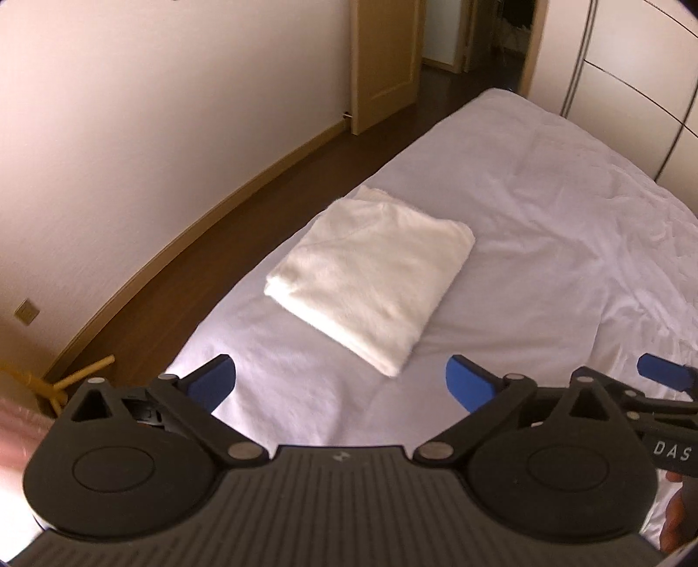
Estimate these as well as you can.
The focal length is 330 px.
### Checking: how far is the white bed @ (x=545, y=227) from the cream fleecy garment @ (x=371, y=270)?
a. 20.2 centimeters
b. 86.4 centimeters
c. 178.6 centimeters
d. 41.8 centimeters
d. 41.8 centimeters

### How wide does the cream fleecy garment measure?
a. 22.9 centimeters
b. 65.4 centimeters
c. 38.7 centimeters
a. 22.9 centimeters

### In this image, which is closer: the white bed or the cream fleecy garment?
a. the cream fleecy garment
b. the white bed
a. the cream fleecy garment

